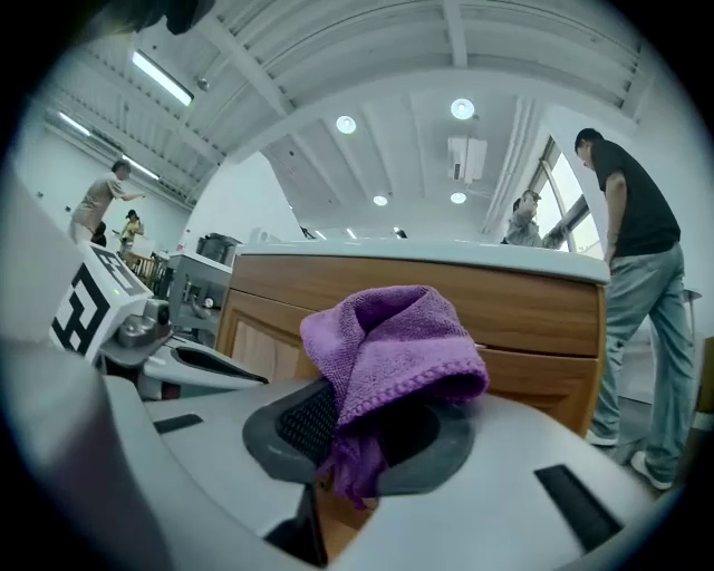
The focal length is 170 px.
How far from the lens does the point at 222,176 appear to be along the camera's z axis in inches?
86.99

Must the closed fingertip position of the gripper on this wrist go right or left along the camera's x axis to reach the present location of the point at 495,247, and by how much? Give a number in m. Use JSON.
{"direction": "right", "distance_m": 0.139}

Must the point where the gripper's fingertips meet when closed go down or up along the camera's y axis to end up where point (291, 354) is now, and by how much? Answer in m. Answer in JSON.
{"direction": "down", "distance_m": 0.034}

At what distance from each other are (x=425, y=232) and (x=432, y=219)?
1.834 feet

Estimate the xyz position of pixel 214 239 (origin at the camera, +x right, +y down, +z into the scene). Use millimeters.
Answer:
(-2184, -728, 2024)

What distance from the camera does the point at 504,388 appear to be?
106 mm

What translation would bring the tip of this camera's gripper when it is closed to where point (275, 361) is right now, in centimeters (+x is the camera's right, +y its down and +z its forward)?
(-11.2, 5.2, 10.5)

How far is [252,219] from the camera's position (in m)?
3.191

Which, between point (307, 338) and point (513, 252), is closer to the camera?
point (307, 338)

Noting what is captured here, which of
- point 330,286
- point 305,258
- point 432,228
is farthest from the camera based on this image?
point 432,228

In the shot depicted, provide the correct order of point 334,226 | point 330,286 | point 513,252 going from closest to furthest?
1. point 513,252
2. point 330,286
3. point 334,226

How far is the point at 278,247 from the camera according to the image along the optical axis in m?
0.260

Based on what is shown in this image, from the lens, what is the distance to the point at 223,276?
0.814m

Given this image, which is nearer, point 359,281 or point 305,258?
point 359,281

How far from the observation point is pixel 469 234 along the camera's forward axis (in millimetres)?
5474

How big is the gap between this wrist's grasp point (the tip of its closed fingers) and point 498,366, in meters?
0.127

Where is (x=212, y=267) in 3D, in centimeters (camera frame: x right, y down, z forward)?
(-80.8, -11.2, 74.8)

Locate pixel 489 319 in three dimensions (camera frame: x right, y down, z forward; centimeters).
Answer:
(11.5, 2.8, 12.7)

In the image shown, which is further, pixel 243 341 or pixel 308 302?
pixel 243 341

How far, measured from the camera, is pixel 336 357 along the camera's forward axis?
8.7cm

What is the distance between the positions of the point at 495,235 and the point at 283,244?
6918mm

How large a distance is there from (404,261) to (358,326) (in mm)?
102

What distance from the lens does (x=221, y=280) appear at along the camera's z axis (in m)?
0.809

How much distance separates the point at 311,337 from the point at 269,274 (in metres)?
0.196

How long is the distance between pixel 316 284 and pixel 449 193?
6.312 m

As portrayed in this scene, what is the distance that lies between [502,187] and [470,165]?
1.115 meters

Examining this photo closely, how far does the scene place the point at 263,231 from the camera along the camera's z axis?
356.6cm
